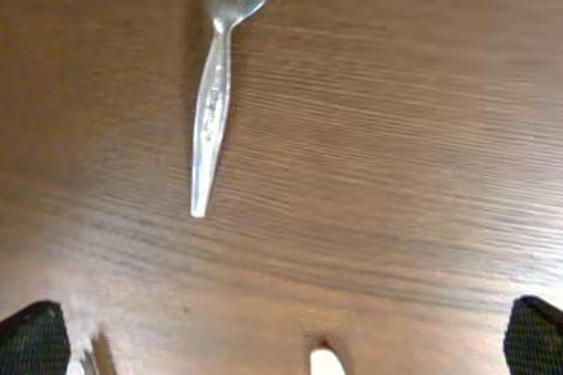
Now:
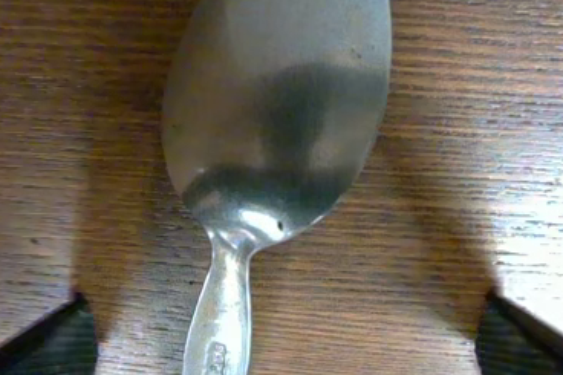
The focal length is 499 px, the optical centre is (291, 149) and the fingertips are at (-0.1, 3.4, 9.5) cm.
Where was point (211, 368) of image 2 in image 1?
[209, 107]
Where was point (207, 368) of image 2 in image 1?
[207, 108]
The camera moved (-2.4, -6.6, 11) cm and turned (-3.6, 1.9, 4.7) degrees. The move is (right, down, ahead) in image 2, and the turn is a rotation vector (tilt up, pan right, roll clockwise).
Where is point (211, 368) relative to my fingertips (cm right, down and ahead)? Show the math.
Same point in image 1: (209, 107)
Lens distortion: small
Corrected for the turn = (209, 107) rotated by (3.6, -1.9, -4.7) degrees = (187, 83)
Disparity in y = 83 - 368 = -285 px
Pixels from centre = 83 - 149 = -66 px
Depth = (focal length × move down - pixels from centre × move ahead) / disparity = (499 × (-6.6) - (-66) × 11) / (-285) = (-3293.4 - (-726)) / (-285) = -2567.4 / (-285) = 9.0 cm
Right of the camera = (x - centre x) × depth / focal length = (211 - 291) × 9.0 / 499 = -1.4 cm
Down from the camera = (y - centre y) × depth / focal length = (368 - 149) × 9.0 / 499 = 3.9 cm
Offset = (right, down, depth) - fingertips = (-1.4, 3.9, 9.0) - (-0.1, 3.4, 9.5) = (-1.3, 0.5, -0.5) cm
Between the fingers? yes
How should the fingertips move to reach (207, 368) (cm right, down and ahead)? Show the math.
Same point in image 1: (207, 108)
Lens distortion: small
Corrected for the turn = (207, 108) rotated by (3.6, -1.9, -4.7) degrees = (185, 84)
Disparity in y = 84 - 368 = -284 px
Pixels from centre = 84 - 149 = -65 px
Depth = (focal length × move down - pixels from centre × move ahead) / disparity = (499 × (-6.6) - (-65) × 11) / (-284) = (-3293.4 - (-715)) / (-284) = -2578.4 / (-284) = 9.1 cm
Right of the camera = (x - centre x) × depth / focal length = (207 - 291) × 9.1 / 499 = -1.5 cm
Down from the camera = (y - centre y) × depth / focal length = (368 - 149) × 9.1 / 499 = 4.0 cm
Offset = (right, down, depth) - fingertips = (-1.5, 4.0, 9.1) - (-0.1, 3.4, 9.5) = (-1.4, 0.6, -0.4) cm
Between the fingers? yes
